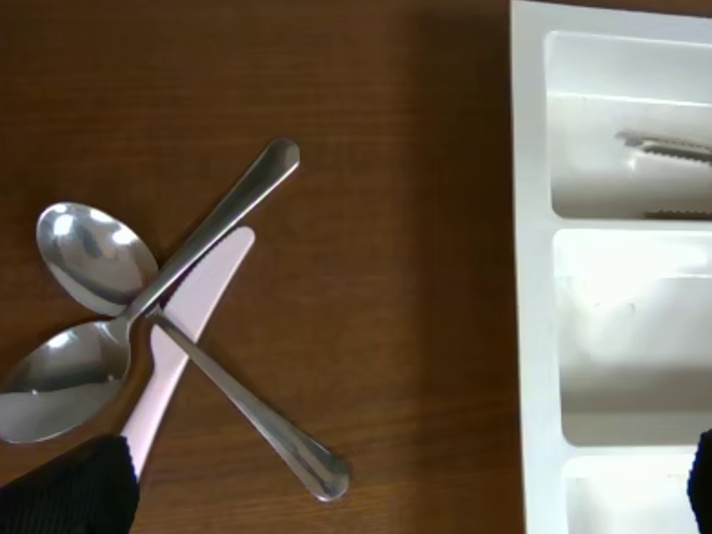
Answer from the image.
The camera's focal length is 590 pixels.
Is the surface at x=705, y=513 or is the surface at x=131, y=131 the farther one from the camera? the surface at x=131, y=131
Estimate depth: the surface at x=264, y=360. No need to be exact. 30 cm
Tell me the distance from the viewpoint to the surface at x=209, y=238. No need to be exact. 31 cm
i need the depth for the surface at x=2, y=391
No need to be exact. 29 cm
